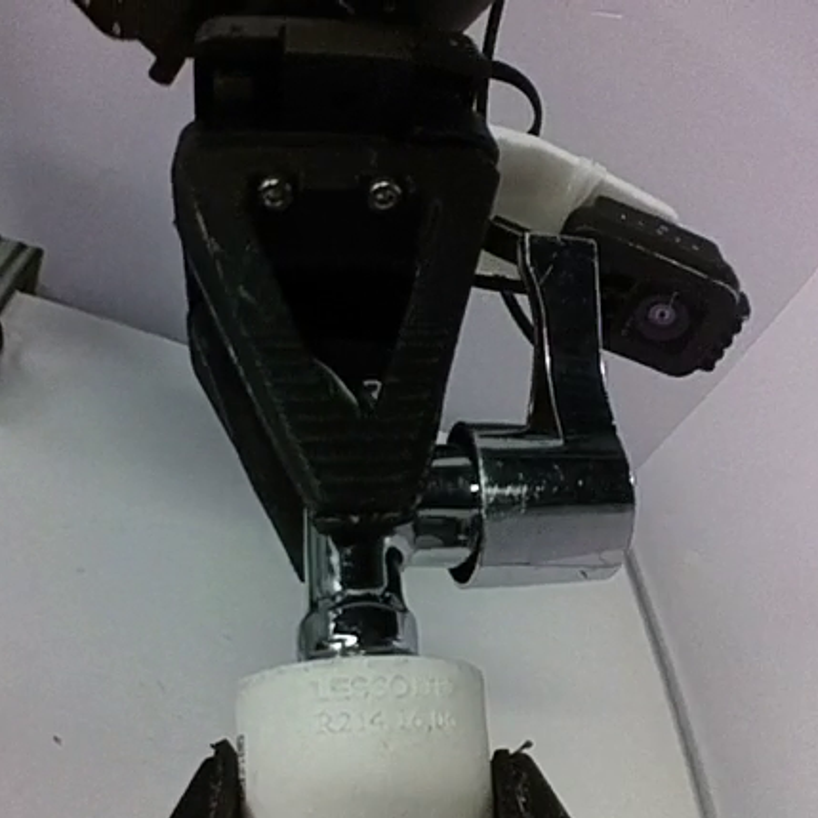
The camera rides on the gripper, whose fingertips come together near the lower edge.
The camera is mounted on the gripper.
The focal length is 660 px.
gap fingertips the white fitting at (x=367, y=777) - 2.3 cm.
